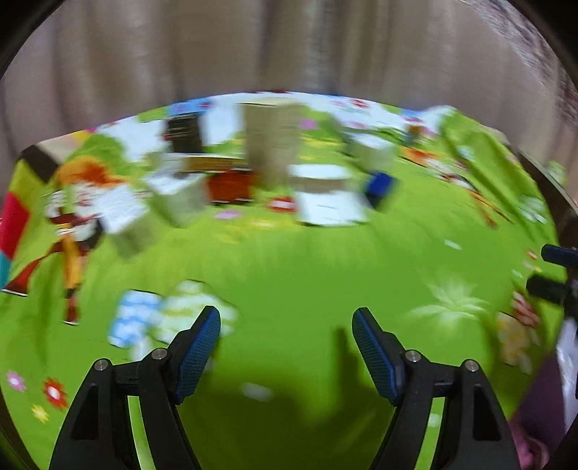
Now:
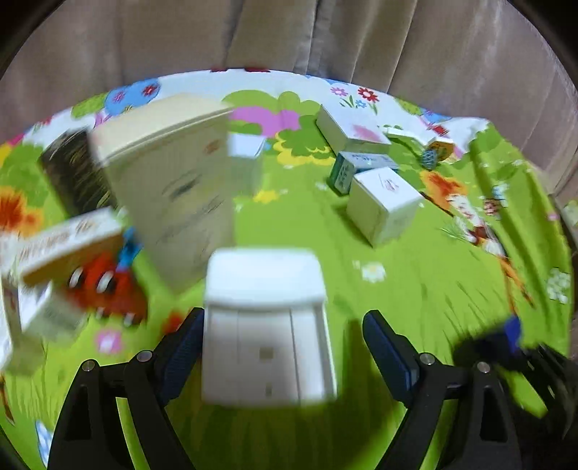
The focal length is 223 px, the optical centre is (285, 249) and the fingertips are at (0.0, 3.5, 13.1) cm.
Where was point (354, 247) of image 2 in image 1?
[362, 175]
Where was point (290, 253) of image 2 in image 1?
[328, 165]
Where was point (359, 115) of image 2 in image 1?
[356, 116]
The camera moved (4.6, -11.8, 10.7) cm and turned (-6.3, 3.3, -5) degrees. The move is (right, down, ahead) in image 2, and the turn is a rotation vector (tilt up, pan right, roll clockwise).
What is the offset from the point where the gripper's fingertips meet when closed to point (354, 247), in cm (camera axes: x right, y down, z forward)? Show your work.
Same point in image 1: (362, 175)
Lens distortion: too large to triangulate
Depth ≈ 16.1 cm
Right of the camera ≈ 5.2 cm
Down from the camera ≈ -0.1 cm
Offset = (right, down, depth) - fingertips = (5.2, -0.1, 16.1) - (0.0, 3.5, 13.1) = (5.2, -3.6, 3.0) cm
Between the fingers? no
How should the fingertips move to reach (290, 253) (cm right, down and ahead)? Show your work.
Same point in image 1: (328, 165)
Lens distortion: too large to triangulate
Depth ≈ 12.1 cm
Right of the camera = (x - centre x) · depth / focal length = (290 - 285) · 12.1 / 223 = 0.3 cm
Down from the camera = (y - centre y) · depth / focal length = (253 - 249) · 12.1 / 223 = 0.2 cm
Offset = (right, down, depth) - fingertips = (0.3, 0.2, 12.1) - (0.0, 3.5, 13.1) = (0.3, -3.3, -1.0) cm
Between the fingers? no
